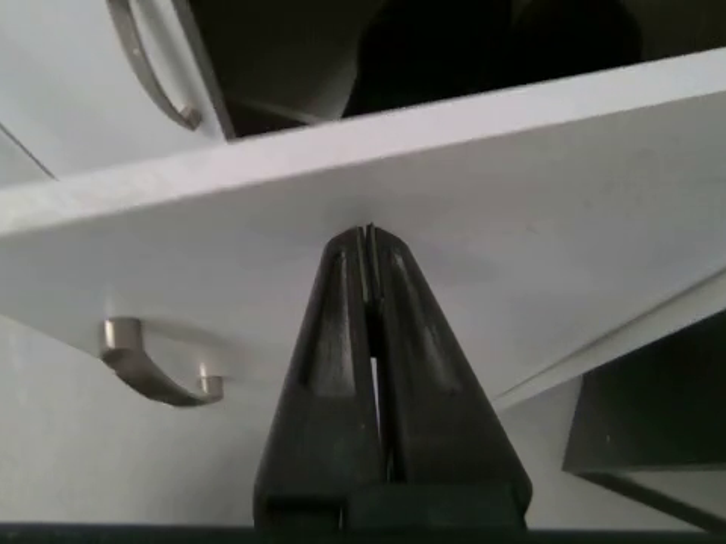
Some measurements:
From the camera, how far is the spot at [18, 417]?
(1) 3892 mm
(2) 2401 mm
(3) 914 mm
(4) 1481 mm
3
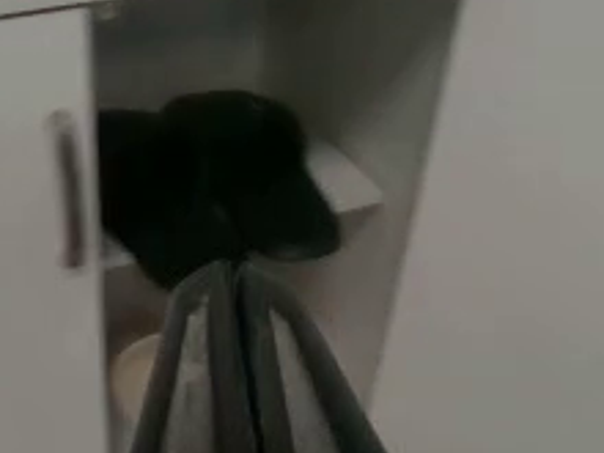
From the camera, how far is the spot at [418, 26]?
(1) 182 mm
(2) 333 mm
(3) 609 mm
3
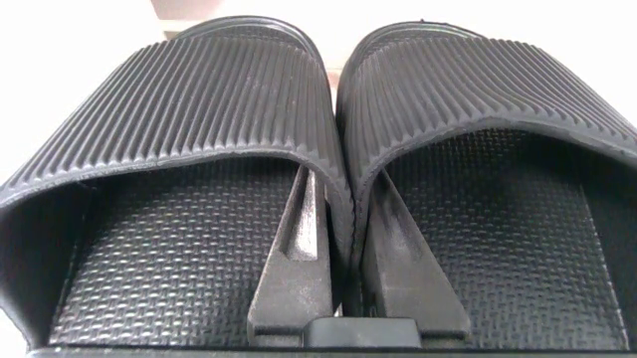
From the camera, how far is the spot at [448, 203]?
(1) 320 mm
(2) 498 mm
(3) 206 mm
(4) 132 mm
4
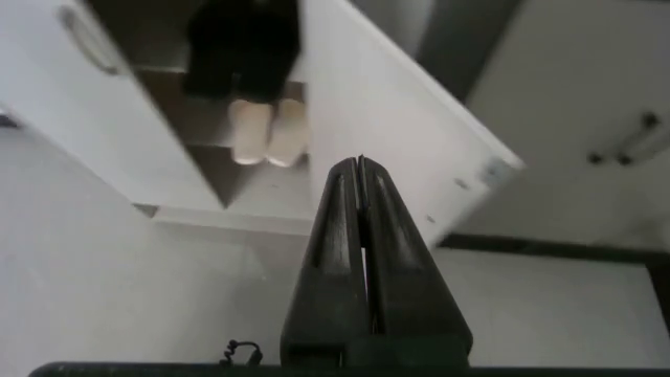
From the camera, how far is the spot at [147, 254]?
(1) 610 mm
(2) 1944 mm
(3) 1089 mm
3
